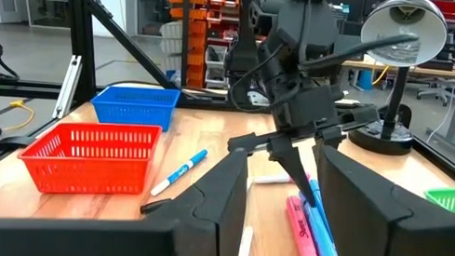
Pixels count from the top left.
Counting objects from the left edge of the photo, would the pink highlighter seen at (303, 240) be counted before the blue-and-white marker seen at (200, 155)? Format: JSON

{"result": "no"}

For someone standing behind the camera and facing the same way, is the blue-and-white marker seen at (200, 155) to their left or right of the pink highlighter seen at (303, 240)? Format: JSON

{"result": "left"}

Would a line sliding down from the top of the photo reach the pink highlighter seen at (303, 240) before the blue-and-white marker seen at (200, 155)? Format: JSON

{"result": "no"}

